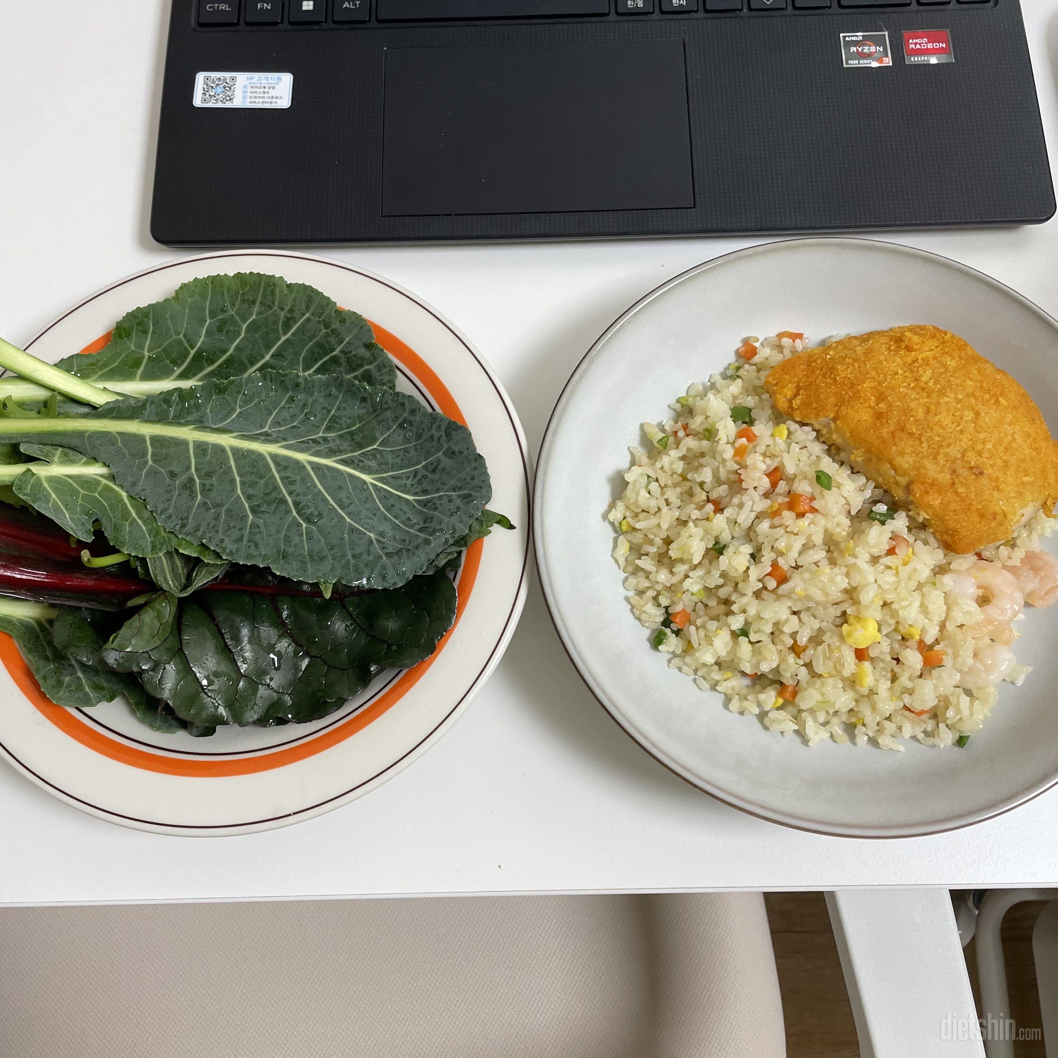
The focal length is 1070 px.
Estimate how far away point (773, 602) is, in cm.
39.0
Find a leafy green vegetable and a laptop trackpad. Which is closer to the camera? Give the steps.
Leafy green vegetable: at (276, 649), depth: about 37.4 cm
Laptop trackpad: at (536, 129), depth: about 44.8 cm
Depths: 37.4 < 44.8
Answer: leafy green vegetable
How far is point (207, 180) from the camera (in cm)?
44.9
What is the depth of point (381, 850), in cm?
39.5
